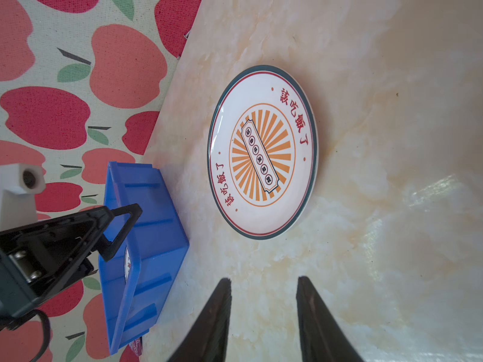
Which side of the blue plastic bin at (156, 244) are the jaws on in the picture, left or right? right
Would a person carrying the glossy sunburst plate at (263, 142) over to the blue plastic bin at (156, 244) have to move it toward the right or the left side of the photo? left
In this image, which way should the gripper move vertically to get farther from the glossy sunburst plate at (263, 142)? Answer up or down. down
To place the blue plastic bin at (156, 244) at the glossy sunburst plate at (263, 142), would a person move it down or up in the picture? up
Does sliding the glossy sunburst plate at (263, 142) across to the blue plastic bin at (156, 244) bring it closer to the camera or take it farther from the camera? farther
